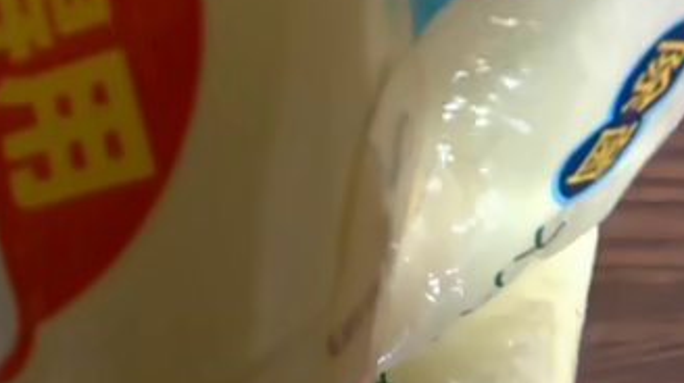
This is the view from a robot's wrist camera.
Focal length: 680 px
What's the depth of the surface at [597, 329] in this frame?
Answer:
17.3cm.
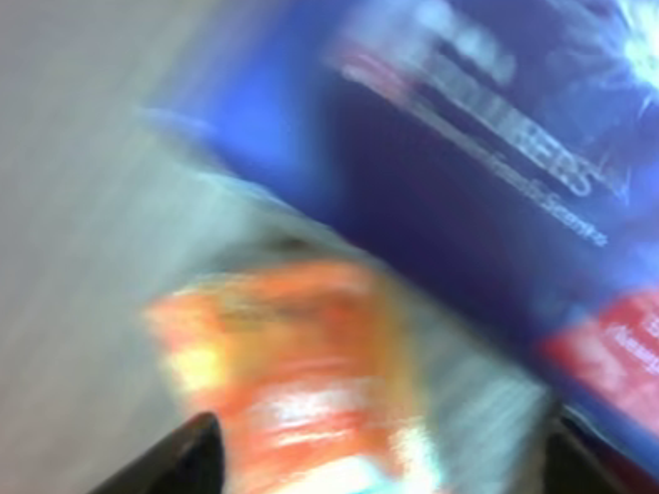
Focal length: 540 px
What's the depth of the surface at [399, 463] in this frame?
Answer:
11.9cm.
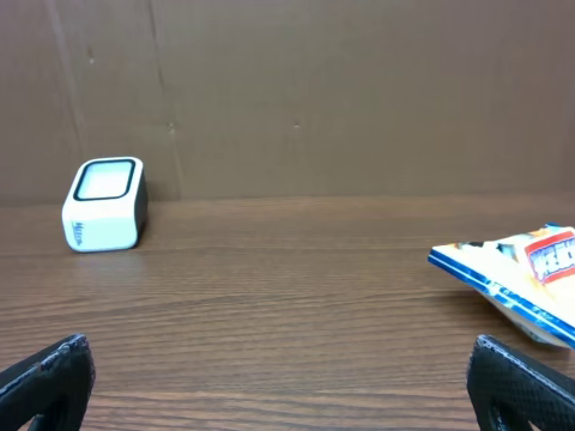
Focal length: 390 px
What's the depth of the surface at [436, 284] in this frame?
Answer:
41.8cm.
